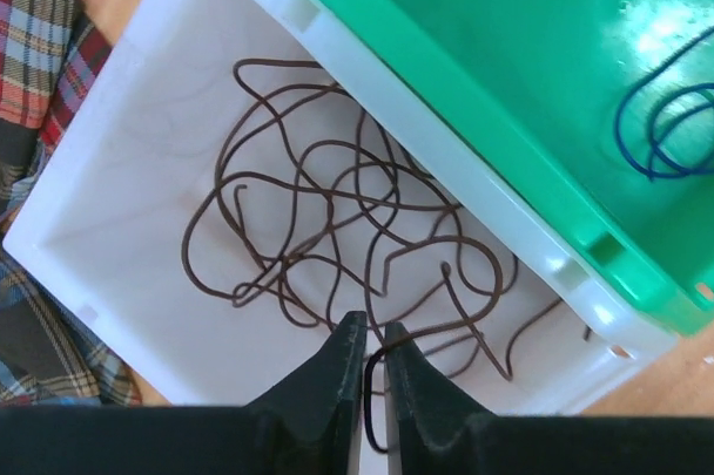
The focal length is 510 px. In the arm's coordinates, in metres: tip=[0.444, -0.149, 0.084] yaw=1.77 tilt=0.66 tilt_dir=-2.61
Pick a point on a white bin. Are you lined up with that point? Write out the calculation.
White bin: pixel (123, 185)
Spot straight below the gripper: (413, 274)
Gap right in the picture ≈ -0.078 m
Gap up in the picture ≈ 0.038 m
Picture right, in the arm's axes = (cos(yaw), sin(yaw)) = (cos(1.77), sin(1.77)) = (-0.198, 0.980)
Picture up, in the arm's axes = (-sin(yaw), cos(yaw)) = (-0.980, -0.198)
Move = gap right × picture right + gap up × picture up = -0.078 × (-0.198, 0.980) + 0.038 × (-0.980, -0.198) = (-0.022, -0.084) m
Target = tip + move = (0.444, -0.149) + (-0.022, -0.084) = (0.422, -0.233) m
Length of the move = √((-0.022)² + (-0.084)²) = 0.087 m
Lined up (within 0.02 m)? 0.087 ≥ 0.02, so no
